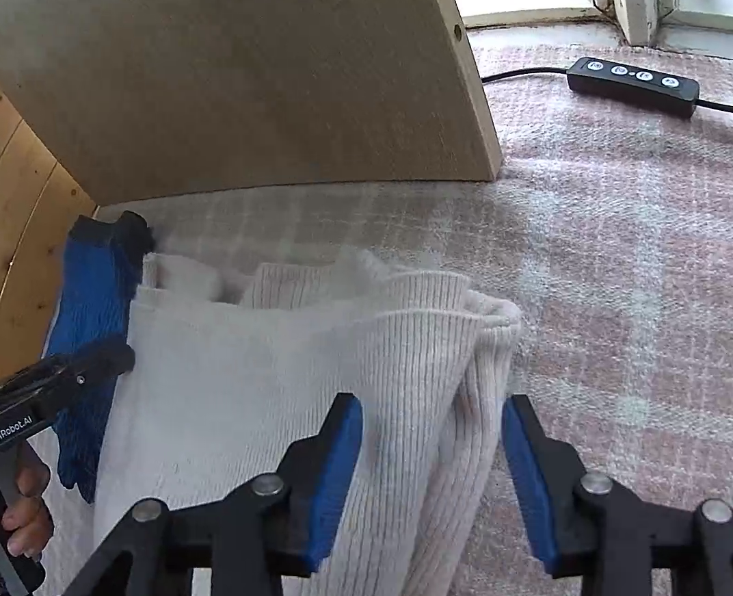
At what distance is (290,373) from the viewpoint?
0.188 m

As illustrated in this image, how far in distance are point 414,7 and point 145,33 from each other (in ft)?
0.523

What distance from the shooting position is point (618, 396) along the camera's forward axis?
12.3 centimetres

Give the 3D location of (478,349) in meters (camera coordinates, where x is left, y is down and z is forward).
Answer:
(-0.038, 0.017, 0.138)

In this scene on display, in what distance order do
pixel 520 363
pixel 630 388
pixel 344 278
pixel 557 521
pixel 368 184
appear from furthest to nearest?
pixel 368 184, pixel 344 278, pixel 520 363, pixel 630 388, pixel 557 521

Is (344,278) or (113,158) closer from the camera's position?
(344,278)

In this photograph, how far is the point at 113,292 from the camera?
30.7 cm

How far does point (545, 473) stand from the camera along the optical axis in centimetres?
7.7

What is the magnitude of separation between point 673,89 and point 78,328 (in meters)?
0.479

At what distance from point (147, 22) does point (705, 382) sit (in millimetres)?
303

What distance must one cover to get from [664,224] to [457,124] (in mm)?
95

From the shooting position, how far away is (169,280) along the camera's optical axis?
0.282m

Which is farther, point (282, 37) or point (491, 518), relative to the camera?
point (282, 37)

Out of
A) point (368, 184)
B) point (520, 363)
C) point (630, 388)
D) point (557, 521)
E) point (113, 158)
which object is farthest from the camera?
point (113, 158)

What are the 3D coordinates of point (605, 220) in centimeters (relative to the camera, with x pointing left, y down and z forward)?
(-9.4, -3.1, 14.6)

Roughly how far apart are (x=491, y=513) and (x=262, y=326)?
0.454 feet

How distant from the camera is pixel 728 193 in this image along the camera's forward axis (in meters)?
0.120

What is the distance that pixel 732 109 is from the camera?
12.0 centimetres

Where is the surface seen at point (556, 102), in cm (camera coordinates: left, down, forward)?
(-9.2, -9.9, 17.9)

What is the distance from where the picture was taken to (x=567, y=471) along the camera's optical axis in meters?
0.076

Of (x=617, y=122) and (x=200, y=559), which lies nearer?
(x=200, y=559)

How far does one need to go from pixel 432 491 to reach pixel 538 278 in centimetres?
9.0

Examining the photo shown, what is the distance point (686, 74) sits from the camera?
14.7cm
